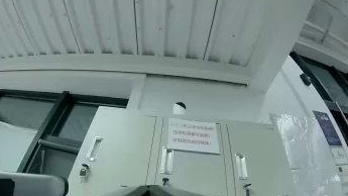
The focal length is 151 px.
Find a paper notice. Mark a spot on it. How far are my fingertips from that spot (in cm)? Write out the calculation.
Where the fingertips would meet: pixel (143, 185), depth ≈ 10.7 cm
Paper notice: pixel (192, 136), depth ≈ 62.1 cm
Ahead = object depth − fingertip depth = 62.1 − 10.7 = 51.4 cm
Right of the fingertips ≈ 16.9 cm
Down from the fingertips ≈ 3.8 cm
Straight-line distance = √(ahead² + right² + down²) = √(51.4² + 16.9² + 3.8²) = 54.2 cm
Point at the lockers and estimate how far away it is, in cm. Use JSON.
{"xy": [195, 164], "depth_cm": 54.6}
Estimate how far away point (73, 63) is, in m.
1.613
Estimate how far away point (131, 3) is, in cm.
120.2
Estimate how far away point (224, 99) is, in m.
1.387
